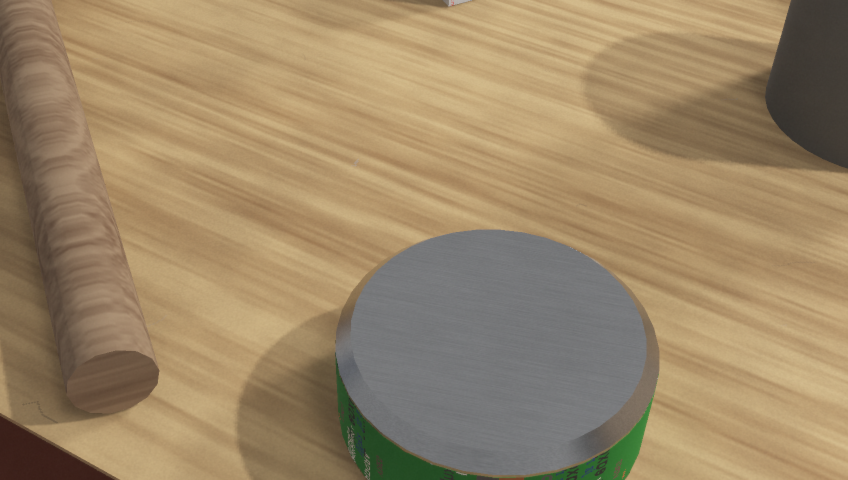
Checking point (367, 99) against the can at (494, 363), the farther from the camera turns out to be point (367, 99).
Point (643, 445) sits 30.3 centimetres from the camera.
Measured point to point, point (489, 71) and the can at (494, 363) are 18.3 centimetres apart.
